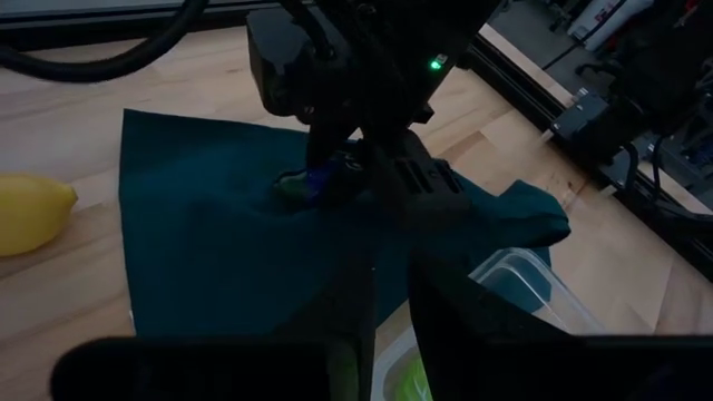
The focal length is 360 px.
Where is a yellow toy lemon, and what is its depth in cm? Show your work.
Position in the image: (27, 212)
Opposite edges: (38, 176), (38, 247)
Apparent size = 247 − 176 = 71 px
True size ≈ 4.0 cm
Distance = focal length × true size / apparent size = 360 × 4.0 / 71 = 20.3 cm
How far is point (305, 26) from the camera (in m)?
0.17
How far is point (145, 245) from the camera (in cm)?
22.6
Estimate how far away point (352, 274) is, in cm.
8.4
